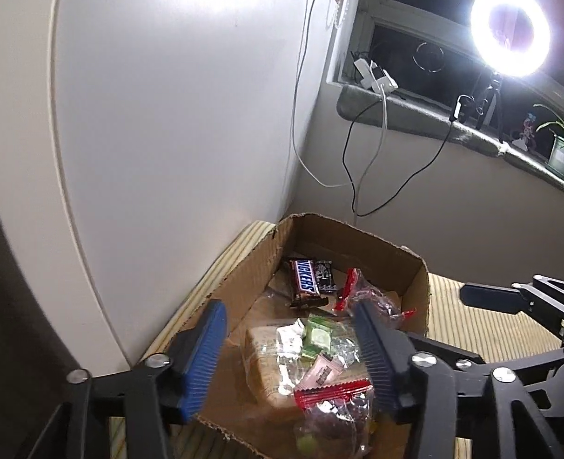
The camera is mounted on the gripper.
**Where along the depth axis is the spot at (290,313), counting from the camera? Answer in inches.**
The spot at (290,313) has a depth from the camera of 11.2in.

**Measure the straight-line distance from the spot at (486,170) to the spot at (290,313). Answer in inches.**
The real-world distance between the spot at (486,170) and the spot at (290,313) is approximately 24.0in.

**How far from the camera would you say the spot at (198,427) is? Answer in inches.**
Measured from the camera, the spot at (198,427) is 6.8in away.

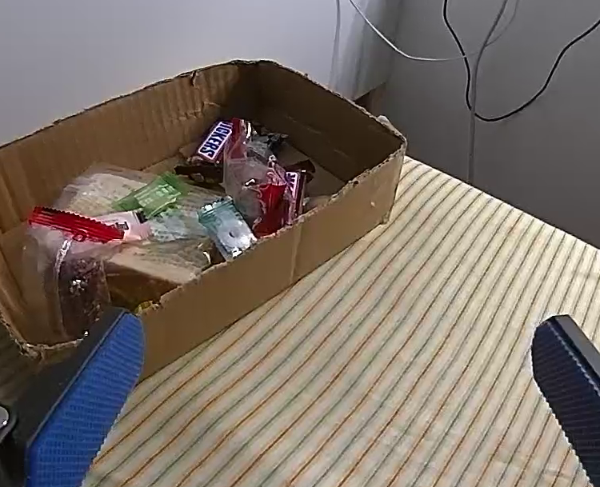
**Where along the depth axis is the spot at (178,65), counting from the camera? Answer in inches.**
The spot at (178,65) has a depth from the camera of 16.7in.

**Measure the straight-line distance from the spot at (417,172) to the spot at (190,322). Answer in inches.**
The real-world distance between the spot at (417,172) and the spot at (190,322) is approximately 8.9in.

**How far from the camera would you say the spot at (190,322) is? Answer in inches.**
Measured from the camera, the spot at (190,322) is 9.4in away.

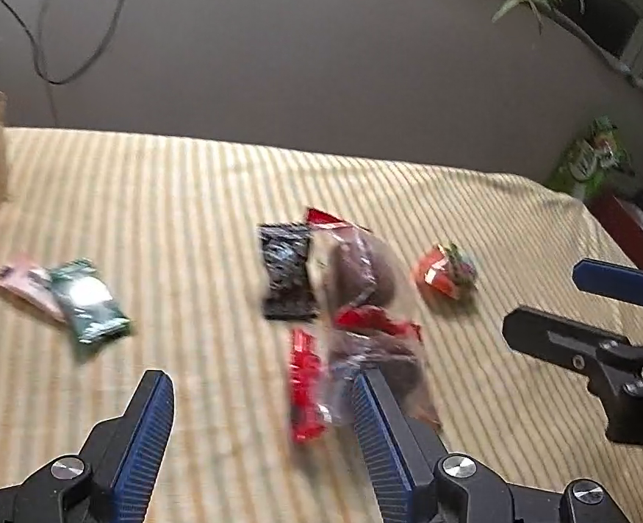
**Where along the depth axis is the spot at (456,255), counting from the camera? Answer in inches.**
The spot at (456,255) has a depth from the camera of 11.4in.

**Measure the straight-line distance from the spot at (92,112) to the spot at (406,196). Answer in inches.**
The real-world distance between the spot at (92,112) and the spot at (406,196) is approximately 19.3in.

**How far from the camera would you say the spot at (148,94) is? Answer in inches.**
Measured from the camera, the spot at (148,94) is 23.2in away.

